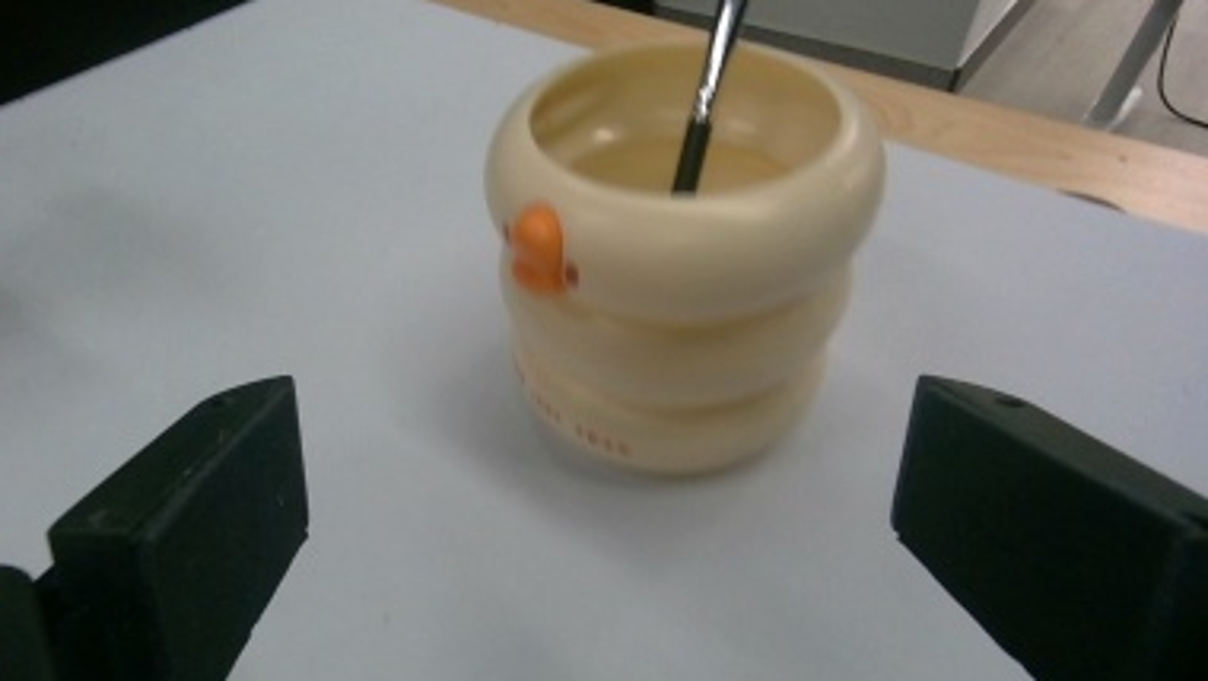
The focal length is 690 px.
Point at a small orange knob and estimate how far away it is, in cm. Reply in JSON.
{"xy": [538, 249], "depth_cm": 16.2}
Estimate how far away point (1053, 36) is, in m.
1.650
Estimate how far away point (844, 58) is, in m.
1.584
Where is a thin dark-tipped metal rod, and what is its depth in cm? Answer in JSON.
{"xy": [710, 81], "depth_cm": 19.9}
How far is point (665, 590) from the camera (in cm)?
19.7
